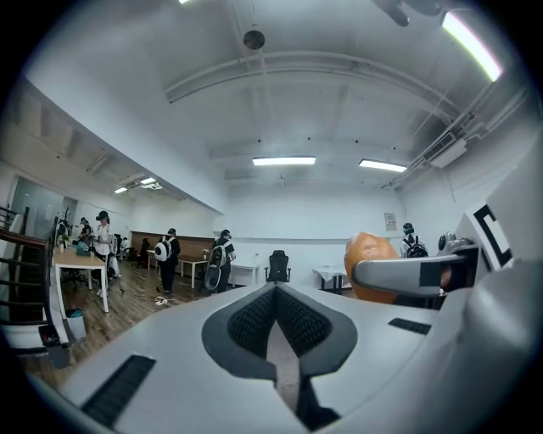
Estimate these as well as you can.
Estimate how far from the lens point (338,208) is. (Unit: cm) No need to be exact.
It's roughly 367 centimeters from the lens.
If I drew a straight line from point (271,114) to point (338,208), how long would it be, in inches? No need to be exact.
About 121 inches, straight-line.
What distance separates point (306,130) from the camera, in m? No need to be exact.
It's 2.37 meters away.
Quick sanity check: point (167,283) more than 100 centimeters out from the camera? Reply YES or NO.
YES
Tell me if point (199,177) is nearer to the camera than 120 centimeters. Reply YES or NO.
NO
